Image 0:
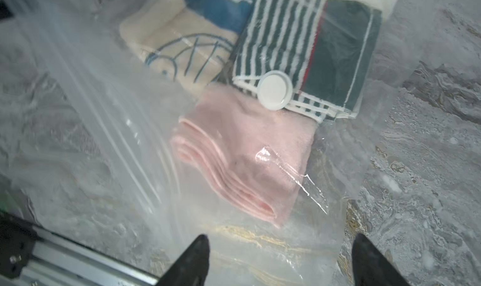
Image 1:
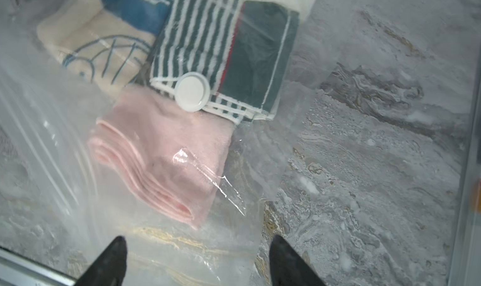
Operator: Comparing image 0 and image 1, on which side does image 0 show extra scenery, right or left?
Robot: left
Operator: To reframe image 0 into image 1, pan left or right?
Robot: right
